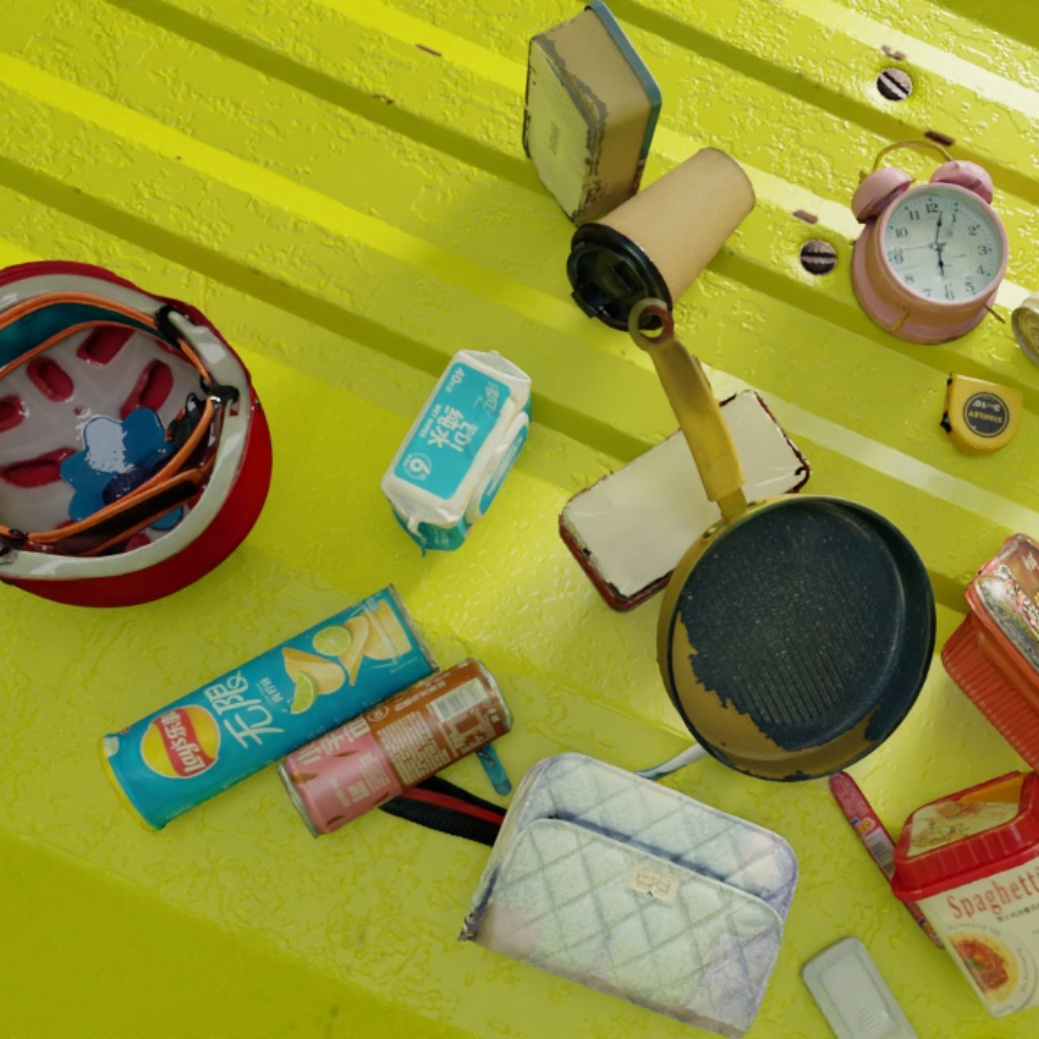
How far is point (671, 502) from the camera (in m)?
0.882
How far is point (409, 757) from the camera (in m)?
0.844
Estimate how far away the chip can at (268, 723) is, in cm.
87.6
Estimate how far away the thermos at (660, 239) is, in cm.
97.6
